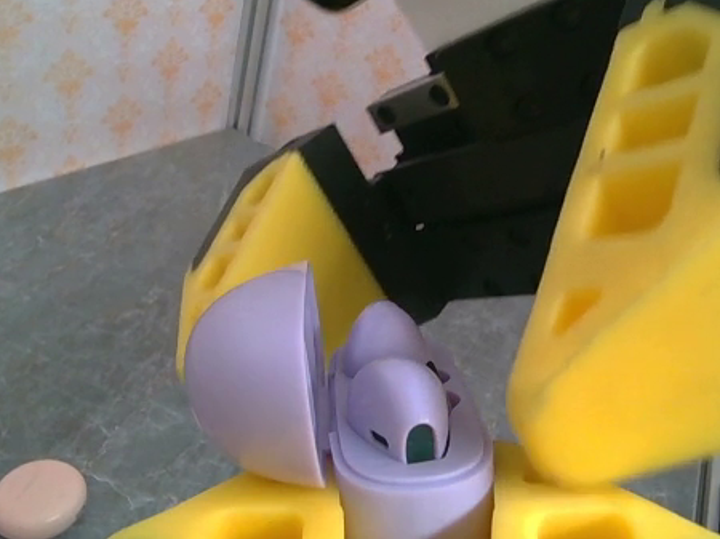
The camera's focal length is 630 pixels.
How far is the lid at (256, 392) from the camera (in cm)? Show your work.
True size ≈ 2.4 cm
Edge pixels: (246, 282), (265, 475)
Size in the image = √((265 − 246)² + (475 − 282)²) = 194 px
Distance from the camera = focal length × true size ÷ size in the image = 630 × 2.4 ÷ 194 = 7.8 cm
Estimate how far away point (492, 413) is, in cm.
55.5
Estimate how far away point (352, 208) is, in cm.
16.6
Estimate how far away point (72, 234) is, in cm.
60.1
